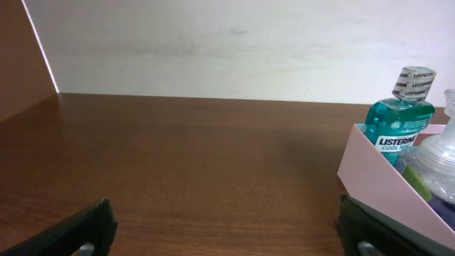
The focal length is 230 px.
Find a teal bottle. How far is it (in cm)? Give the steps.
Location: (399, 116)
Edges: (389, 98), (425, 127)
Apparent span = sqrt((425 - 389)^2 + (127 - 98)^2) = 46 px
Real span: about 5.6 cm
Distance from the camera = focal length * real span / apparent span = 230 * 5.6 / 46 = 28.0 cm
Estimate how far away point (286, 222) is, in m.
0.287
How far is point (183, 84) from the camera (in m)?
0.616
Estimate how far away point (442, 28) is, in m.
0.502
